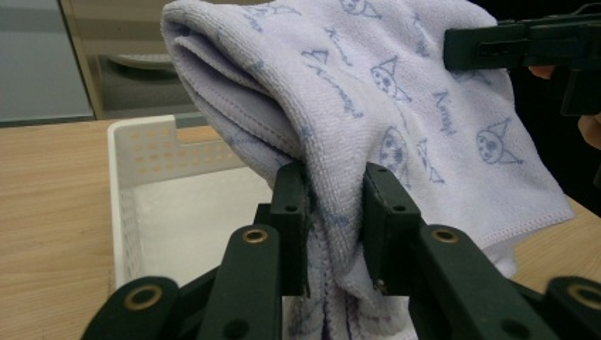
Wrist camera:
Query: Find the cloth and give the pixel.
Result: (369,106)
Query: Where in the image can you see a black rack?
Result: Not in this picture
Query: Is the spot at pixel (525,257) in excess of 25 centimetres from the lens? (yes/no)
Result: Yes
Query: How far away does the spot at pixel (342,92) sit from the point where this was shot in centimetres? Roughly is fine. Say it as you would aloud.
Result: Ten centimetres
Query: Give me the depth of the basket near (145,170). Use centimetres. Roughly is fine. Say it as you would aloud.
Result: Thirty-five centimetres
